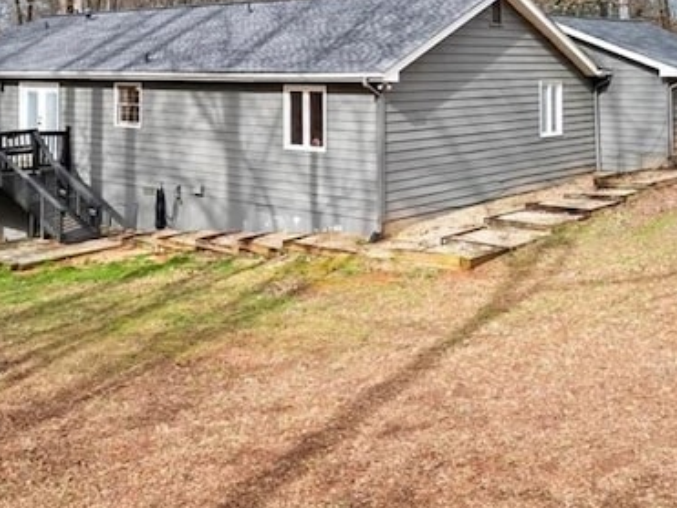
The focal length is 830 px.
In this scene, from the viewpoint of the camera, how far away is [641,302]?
8994 mm

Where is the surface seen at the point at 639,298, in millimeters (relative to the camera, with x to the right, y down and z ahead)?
(3123, 451, 9129)

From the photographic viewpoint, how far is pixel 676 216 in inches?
503

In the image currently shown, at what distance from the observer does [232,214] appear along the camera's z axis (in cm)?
1425

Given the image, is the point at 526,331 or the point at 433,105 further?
the point at 433,105

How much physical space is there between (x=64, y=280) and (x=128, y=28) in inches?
315

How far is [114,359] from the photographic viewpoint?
8.09 m

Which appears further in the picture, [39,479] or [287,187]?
[287,187]

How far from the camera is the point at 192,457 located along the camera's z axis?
5746 mm

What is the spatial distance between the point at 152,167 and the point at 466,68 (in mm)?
5965

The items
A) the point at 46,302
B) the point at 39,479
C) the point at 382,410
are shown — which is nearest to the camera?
the point at 39,479

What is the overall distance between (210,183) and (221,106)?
1376 mm

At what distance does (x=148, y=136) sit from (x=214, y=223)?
7.54 feet

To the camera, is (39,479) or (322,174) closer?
(39,479)

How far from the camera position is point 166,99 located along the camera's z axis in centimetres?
1488

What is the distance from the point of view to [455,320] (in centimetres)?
892

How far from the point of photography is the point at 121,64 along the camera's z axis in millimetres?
15432

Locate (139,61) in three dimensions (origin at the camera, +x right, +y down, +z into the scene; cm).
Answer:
(-378, -367, 1540)

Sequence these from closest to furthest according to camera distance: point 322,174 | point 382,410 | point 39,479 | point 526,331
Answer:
point 39,479 → point 382,410 → point 526,331 → point 322,174

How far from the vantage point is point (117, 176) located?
52.3 ft

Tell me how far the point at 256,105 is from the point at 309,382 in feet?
24.3

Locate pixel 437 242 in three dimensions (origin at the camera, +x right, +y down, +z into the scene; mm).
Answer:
(1365, -178, 11897)

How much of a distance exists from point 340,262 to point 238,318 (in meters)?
2.62
